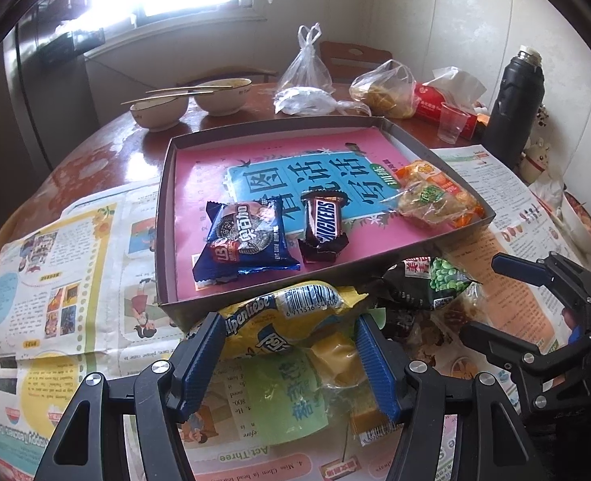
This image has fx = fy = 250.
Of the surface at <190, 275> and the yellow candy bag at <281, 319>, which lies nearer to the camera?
the yellow candy bag at <281, 319>

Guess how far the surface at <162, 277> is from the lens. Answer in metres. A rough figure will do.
approximately 0.14 metres

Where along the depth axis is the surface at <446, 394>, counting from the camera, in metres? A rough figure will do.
approximately 0.06 metres

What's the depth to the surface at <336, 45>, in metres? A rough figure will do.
approximately 0.93 metres

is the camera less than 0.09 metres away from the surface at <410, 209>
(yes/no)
no

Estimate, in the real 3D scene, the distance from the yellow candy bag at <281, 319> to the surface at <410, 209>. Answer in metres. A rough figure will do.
approximately 0.15 metres

